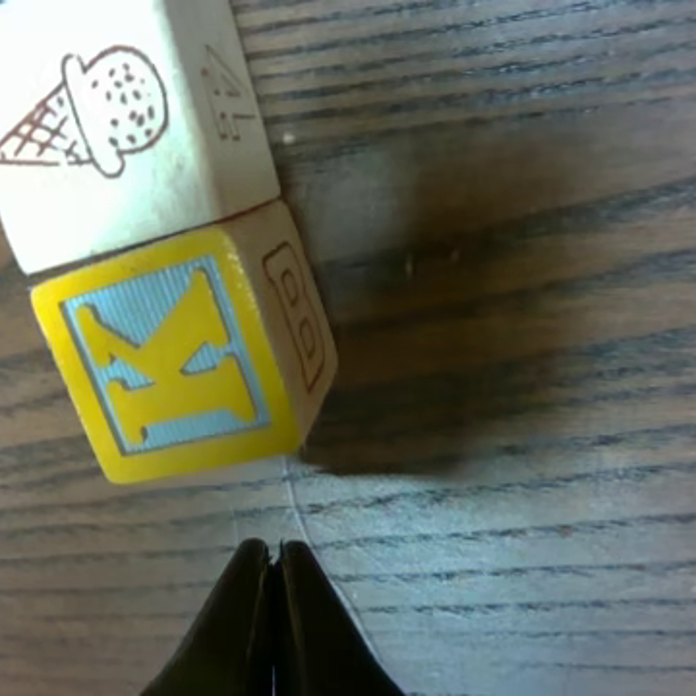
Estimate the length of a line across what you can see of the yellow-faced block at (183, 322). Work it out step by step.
True span ~ 3.0 cm
Endpoints: (156, 242), (231, 463)
Span in pixels = sqrt((231 - 156)**2 + (463 - 242)**2) = 233 px
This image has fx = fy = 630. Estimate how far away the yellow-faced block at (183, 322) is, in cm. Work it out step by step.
Depth = focal length * true span / span in pixels = 630 * 3.0 / 233 = 8.1 cm
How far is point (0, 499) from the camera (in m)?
0.137
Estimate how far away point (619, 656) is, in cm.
11.2
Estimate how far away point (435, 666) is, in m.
0.122
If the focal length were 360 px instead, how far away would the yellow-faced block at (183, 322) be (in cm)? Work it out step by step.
Depth = focal length * true span / span in pixels = 360 * 3.0 / 233 = 4.6 cm
